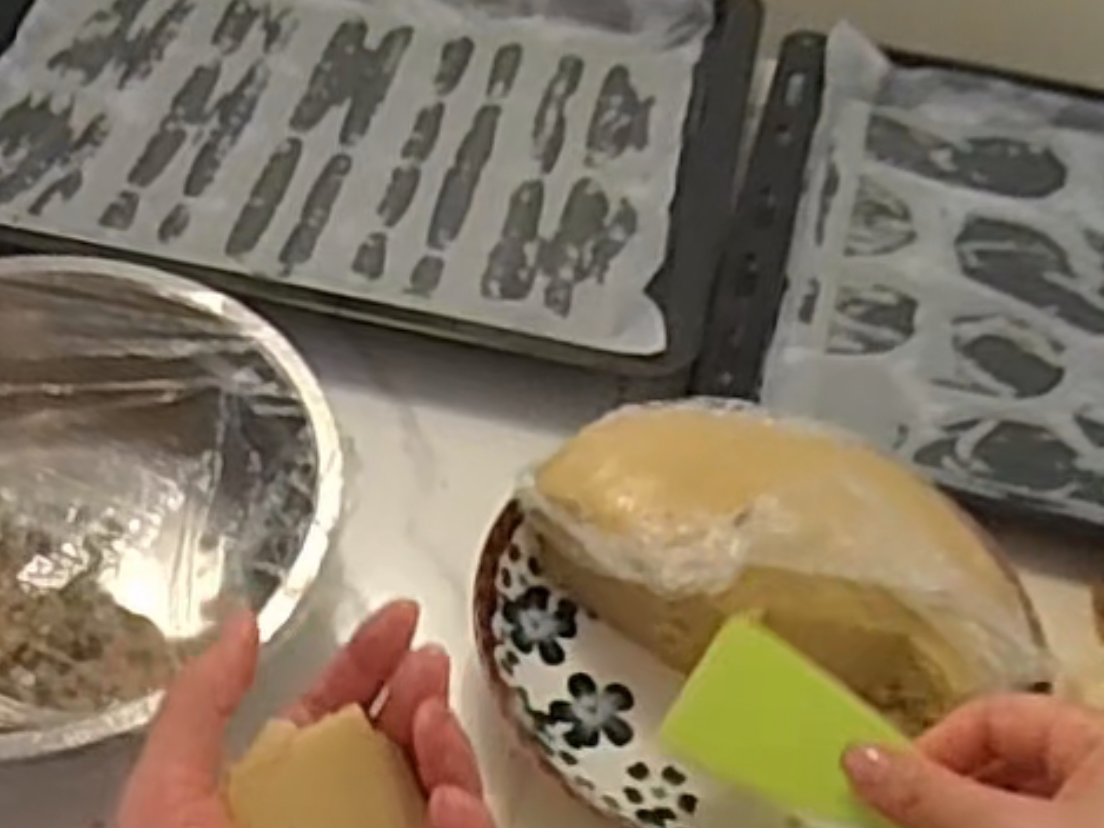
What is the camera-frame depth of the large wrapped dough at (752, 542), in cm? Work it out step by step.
Edge pixels: (516, 497), (1042, 631)
Real size parallel to the image plane ≈ 19.4 cm
Size in the image = √((1042 - 516)² + (631 - 497)²) = 543 px
Focal length ≈ 1430 px
Distance = focal length · real size / size in the image = 1430 · 19.4 / 543 = 51.1 cm
